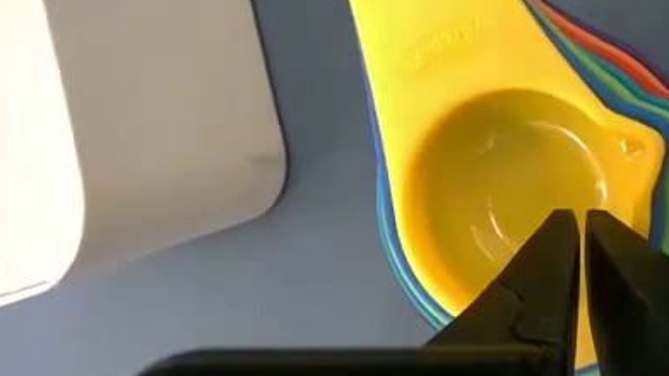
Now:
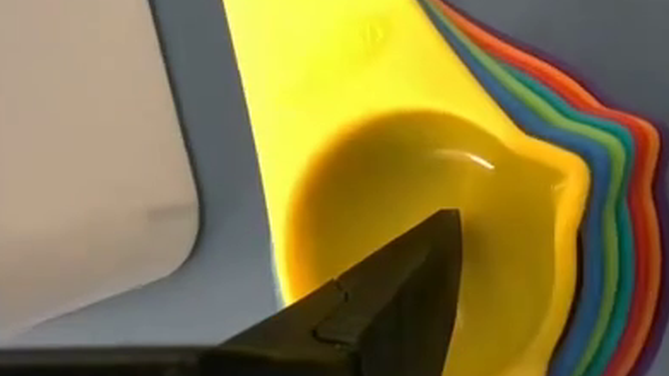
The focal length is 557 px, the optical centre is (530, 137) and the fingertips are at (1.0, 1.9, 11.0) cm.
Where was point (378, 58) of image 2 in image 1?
[486, 45]
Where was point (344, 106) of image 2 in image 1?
[457, 84]
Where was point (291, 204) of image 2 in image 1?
[409, 164]
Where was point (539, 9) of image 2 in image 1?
out of view
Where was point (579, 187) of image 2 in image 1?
[654, 156]
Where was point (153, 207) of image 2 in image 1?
[252, 155]
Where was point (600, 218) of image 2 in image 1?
[664, 182]
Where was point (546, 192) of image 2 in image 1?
[625, 157]
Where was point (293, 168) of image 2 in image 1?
[411, 133]
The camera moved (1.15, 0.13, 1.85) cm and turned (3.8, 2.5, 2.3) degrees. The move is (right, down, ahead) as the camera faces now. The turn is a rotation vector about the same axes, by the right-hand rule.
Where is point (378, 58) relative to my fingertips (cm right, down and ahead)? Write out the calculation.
Match in image 1: (486, 45)
Lens distortion: small
Without the rotation = (486, 45) rotated by (-3.8, -2.5, -2.3) degrees = (459, 85)
Parallax in x = 459 − 378 = 81 px
Pixels from centre = 459 − 530 = -71 px
Depth = (focal length × move right − pixels from centre × move ahead) / parallax = (557 × 1.15 − (-71) × 1.85) / 81 = (640.55 − (-131.35)) / 81 = 771.9 / 81 = 9.5 cm
Right of the camera = (x − centre x) × depth / focal length = (378 − 530) × 9.5 / 557 = -2.6 cm
Down from the camera = (y − centre y) × depth / focal length = (58 − 137) × 9.5 / 557 = -1.3 cm
From the fingertips = (right, down, depth) − fingertips = (-2.6, -1.3, 9.5) − (1.0, 1.9, 11.0) = (-3.6, -3.2, -1.5) cm
Is that point where the fingertips would close? no
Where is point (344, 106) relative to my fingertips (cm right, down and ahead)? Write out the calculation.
Match in image 1: (457, 84)
Lens distortion: small
Without the rotation = (457, 84) rotated by (-3.8, -2.5, -2.3) degrees = (431, 124)
Parallax in x = 431 − 344 = 87 px
Pixels from centre = 431 − 530 = -99 px
Depth = (focal length × move right − pixels from centre × move ahead) / parallax = (557 × 1.15 − (-99) × 1.85) / 87 = (640.55 − (-183.15)) / 87 = 823.7 / 87 = 9.5 cm
Right of the camera = (x − centre x) × depth / focal length = (344 − 530) × 9.5 / 557 = -3.2 cm
Down from the camera = (y − centre y) × depth / focal length = (106 − 137) × 9.5 / 557 = -0.5 cm
From the fingertips = (right, down, depth) − fingertips = (-3.2, -0.5, 9.5) − (1.0, 1.9, 11.0) = (-4.2, -2.4, -1.5) cm
Is that point where the fingertips would close? no
